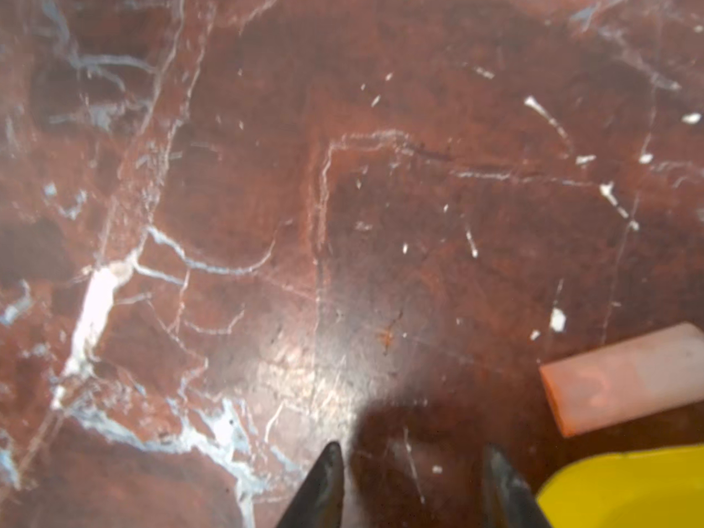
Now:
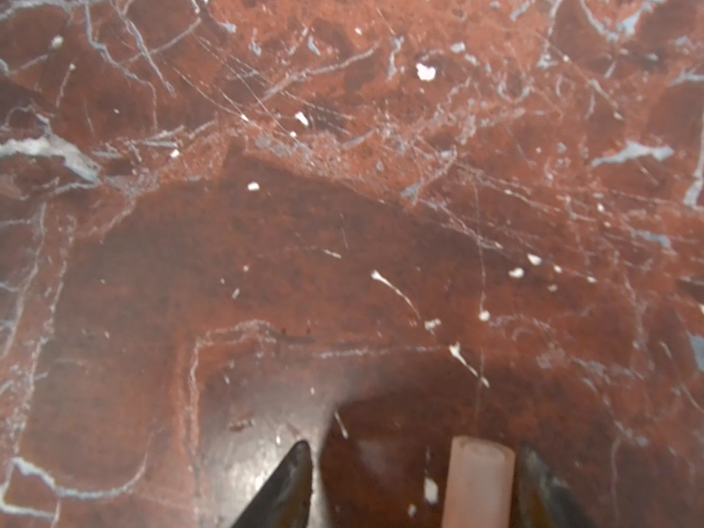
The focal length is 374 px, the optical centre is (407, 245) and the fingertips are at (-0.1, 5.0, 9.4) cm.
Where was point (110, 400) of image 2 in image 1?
[241, 187]
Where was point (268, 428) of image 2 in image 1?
[396, 236]
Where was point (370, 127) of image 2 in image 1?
out of view
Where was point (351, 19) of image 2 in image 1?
out of view
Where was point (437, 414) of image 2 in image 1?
[576, 249]
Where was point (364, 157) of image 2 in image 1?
out of view
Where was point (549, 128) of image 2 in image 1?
out of view
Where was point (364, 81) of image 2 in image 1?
out of view
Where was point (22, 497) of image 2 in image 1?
[154, 262]
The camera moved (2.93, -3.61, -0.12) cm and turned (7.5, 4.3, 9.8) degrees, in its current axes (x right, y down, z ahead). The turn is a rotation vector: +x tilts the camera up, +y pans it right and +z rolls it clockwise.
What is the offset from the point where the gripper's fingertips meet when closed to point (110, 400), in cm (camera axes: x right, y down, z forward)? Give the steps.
Match in image 1: (241, 187)
Lens distortion: small, but non-square pixels can throw off triangulation
Depth ≈ 11.3 cm
Right of the camera ≈ -9.0 cm
Down from the camera ≈ 4.4 cm
Offset = (right, down, depth) - fingertips = (-9.0, 4.4, 11.3) - (-0.1, 5.0, 9.4) = (-8.9, -0.6, 1.9) cm
Would closing now pinch that exact spot? no
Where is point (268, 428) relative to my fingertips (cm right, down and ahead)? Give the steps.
Match in image 1: (396, 236)
Lens distortion: small, but non-square pixels can throw off triangulation
Depth ≈ 10.6 cm
Right of the camera ≈ -3.9 cm
Down from the camera ≈ 4.8 cm
Offset = (right, down, depth) - fingertips = (-3.9, 4.8, 10.6) - (-0.1, 5.0, 9.4) = (-3.8, -0.2, 1.2) cm
Would closing now pinch that exact spot? maybe
